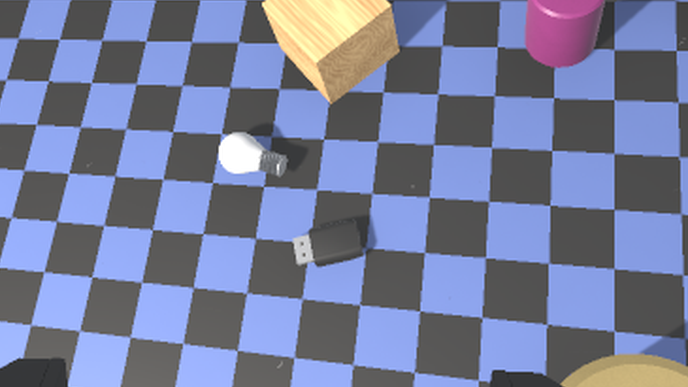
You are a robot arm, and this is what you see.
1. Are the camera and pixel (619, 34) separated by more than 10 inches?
Yes
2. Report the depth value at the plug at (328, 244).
17.2 inches
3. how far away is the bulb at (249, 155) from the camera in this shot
17.8 inches
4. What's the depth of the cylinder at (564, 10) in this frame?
16.4 inches
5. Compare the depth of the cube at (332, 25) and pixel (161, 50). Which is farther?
Pixel (161, 50)
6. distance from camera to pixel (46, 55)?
20.4 inches
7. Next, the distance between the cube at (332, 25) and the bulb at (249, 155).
3.2 inches
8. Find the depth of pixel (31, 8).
20.9 inches
